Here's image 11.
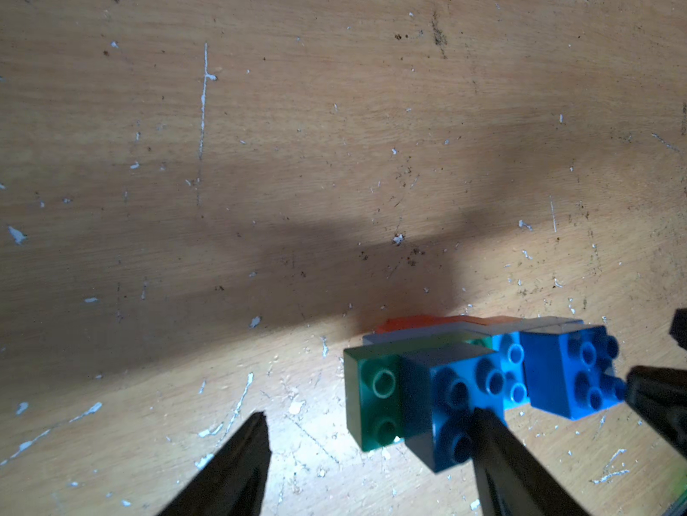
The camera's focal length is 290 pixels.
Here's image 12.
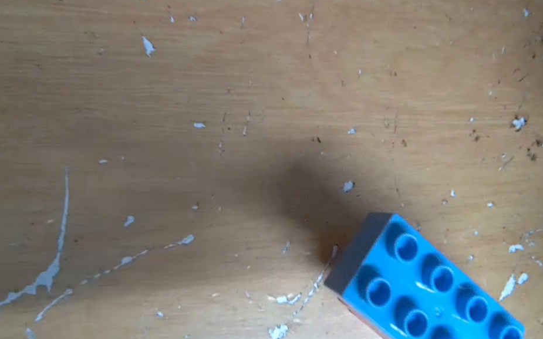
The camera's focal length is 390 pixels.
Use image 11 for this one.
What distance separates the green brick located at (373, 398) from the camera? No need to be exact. 9 cm
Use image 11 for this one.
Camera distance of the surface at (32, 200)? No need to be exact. 14 cm
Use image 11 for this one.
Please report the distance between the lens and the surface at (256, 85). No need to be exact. 17 cm
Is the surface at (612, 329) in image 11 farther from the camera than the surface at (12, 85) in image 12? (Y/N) Y
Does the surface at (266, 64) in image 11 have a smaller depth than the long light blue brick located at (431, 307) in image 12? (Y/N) N
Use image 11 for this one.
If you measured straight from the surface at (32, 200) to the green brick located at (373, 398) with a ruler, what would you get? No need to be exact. 17 cm
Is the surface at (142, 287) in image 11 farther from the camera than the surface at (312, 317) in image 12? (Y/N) N
